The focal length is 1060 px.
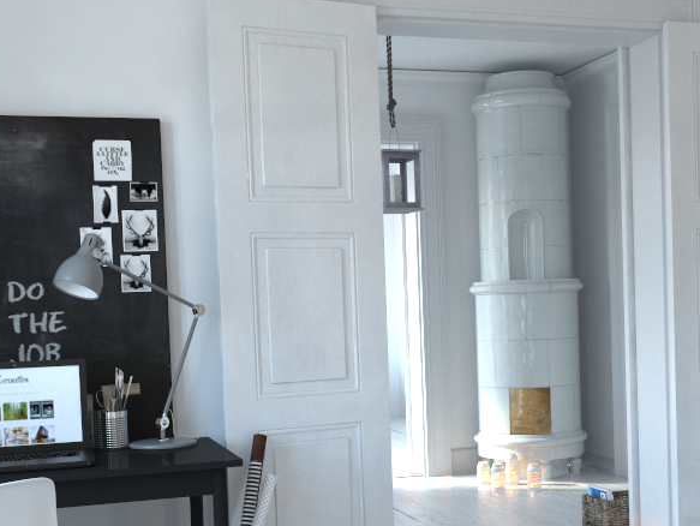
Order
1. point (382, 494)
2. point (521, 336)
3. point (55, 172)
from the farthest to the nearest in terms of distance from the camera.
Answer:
point (521, 336) > point (382, 494) > point (55, 172)

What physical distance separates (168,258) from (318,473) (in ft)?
3.18

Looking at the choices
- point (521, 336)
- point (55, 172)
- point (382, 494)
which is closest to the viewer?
point (55, 172)

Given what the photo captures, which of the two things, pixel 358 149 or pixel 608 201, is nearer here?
pixel 358 149

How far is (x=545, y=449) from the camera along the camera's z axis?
6.96 m

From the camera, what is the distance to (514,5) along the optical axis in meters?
4.35

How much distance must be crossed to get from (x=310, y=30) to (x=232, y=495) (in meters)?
1.73

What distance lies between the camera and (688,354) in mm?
4458

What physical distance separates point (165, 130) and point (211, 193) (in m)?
0.28

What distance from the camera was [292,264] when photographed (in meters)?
3.94

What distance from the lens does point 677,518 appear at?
442cm

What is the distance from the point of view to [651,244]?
463cm

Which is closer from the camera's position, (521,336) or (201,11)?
(201,11)

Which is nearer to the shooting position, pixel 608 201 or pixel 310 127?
pixel 310 127

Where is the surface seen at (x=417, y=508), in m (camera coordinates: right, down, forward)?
(0.40, 1.45, 6.19)

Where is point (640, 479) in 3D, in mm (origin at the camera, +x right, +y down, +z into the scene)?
(1318, 981, 4739)

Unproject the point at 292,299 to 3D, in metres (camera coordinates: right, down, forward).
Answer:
(-0.21, 0.14, 3.93)

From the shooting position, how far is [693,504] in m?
4.43

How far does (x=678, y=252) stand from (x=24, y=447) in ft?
8.94

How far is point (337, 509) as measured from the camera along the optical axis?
156 inches

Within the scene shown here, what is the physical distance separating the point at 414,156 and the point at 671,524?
2313mm

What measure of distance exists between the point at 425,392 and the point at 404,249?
3.48 ft

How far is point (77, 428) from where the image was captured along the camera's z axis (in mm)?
3444
